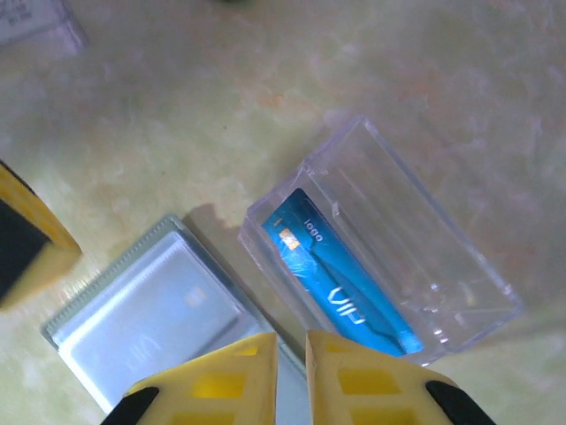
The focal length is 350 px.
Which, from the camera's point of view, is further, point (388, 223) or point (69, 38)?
point (69, 38)

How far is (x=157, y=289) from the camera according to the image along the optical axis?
0.638ft

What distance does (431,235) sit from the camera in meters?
0.201

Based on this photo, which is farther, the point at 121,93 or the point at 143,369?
the point at 121,93

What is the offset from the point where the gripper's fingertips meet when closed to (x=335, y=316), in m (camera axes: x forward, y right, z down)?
(0.083, 0.024, 0.016)

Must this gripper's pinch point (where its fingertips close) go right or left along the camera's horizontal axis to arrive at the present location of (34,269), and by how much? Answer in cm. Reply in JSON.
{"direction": "left", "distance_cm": 10.3}

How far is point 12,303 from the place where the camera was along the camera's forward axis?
0.456 feet

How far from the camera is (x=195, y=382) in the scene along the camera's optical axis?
0.069 meters

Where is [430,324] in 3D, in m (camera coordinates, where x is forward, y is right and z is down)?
(0.195, 0.082, 0.063)

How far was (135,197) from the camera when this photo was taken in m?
0.214

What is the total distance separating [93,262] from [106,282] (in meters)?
0.018

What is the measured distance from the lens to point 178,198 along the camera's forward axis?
21.2 cm

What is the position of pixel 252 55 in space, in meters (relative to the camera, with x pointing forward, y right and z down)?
(0.219, -0.021, -0.101)

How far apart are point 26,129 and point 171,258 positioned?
0.441 feet

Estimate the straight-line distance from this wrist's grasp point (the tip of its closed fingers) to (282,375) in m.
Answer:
0.112

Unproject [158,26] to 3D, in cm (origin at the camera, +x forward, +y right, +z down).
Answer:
(22.5, -8.4, -12.3)

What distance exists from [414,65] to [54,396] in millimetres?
296

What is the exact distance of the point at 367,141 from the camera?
0.209 meters

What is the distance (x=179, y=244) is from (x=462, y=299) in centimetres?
16.6

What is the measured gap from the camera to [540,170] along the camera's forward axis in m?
0.201

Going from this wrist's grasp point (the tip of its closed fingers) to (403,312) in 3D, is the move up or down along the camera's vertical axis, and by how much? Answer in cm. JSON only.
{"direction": "down", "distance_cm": 2.0}

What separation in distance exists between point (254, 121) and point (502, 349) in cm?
19.6

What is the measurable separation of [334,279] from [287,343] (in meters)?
0.058

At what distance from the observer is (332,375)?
0.067 m

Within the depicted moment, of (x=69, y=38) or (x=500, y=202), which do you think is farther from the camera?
(x=69, y=38)
